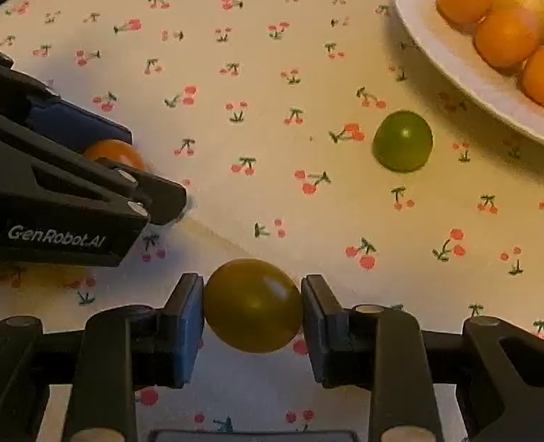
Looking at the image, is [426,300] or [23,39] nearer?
[426,300]

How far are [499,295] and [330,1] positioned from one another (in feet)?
0.712

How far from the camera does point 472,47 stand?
0.278m

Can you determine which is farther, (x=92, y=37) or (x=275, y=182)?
(x=92, y=37)

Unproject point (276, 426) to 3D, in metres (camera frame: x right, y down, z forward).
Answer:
(0.002, 0.075, 0.181)

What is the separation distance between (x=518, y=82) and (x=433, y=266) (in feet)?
0.436

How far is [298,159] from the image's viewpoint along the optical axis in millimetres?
249

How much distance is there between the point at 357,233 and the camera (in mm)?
229

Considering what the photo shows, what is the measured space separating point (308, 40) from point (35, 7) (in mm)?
188

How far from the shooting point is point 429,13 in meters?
0.273

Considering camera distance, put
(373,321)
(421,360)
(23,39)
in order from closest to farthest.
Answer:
(421,360) < (373,321) < (23,39)

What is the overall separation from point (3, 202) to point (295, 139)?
0.173m

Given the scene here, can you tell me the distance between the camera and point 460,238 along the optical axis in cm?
22.8

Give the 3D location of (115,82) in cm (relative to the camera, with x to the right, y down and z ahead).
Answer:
(-8.6, -7.5, 27.4)

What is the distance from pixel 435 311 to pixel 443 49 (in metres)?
0.136

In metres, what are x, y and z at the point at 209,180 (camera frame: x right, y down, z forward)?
(-0.029, -0.019, 0.240)

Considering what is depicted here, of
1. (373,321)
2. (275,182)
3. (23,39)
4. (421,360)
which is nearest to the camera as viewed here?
(421,360)

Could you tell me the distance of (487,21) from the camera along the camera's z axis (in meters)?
0.260

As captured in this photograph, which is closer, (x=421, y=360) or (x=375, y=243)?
(x=421, y=360)

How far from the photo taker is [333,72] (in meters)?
0.284

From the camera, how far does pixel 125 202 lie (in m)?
0.145

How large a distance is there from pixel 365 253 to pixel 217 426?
0.094m

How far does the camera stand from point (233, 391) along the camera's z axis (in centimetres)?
18.8
